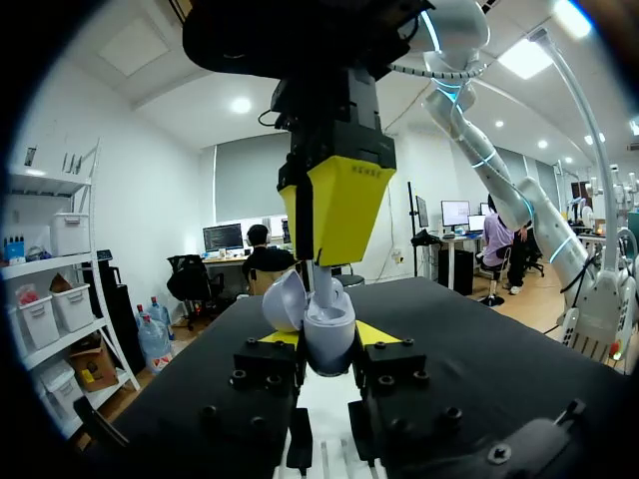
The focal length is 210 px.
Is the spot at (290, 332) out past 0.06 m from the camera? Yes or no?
yes
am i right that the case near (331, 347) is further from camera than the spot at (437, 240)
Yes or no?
no
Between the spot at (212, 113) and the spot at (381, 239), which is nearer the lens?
the spot at (212, 113)
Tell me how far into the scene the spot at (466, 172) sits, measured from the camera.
2.93 m
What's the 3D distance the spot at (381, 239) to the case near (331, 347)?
3.02 m
